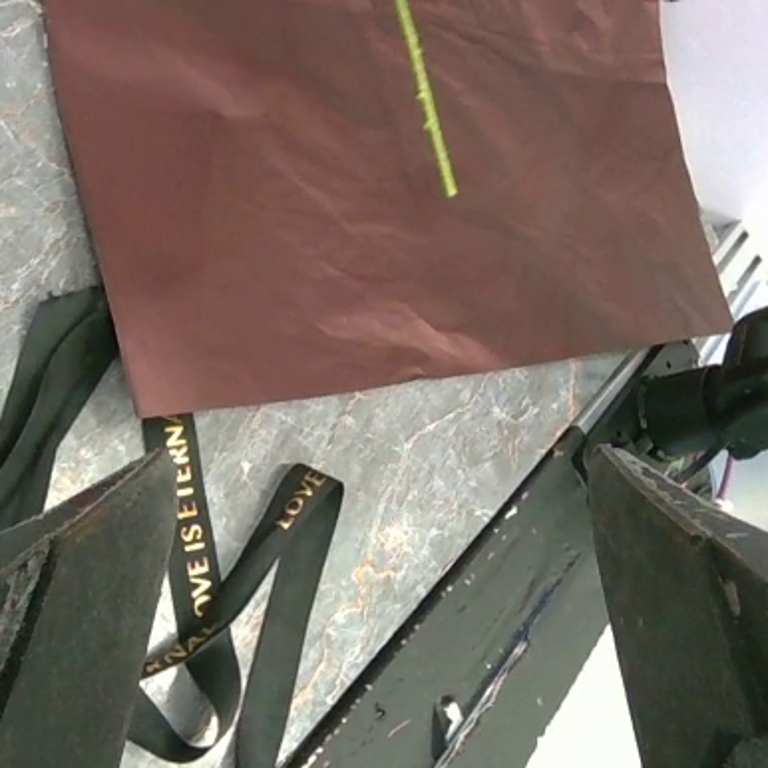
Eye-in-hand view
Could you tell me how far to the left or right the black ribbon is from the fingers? 14cm to the left
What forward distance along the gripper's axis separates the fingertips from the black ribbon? 15cm
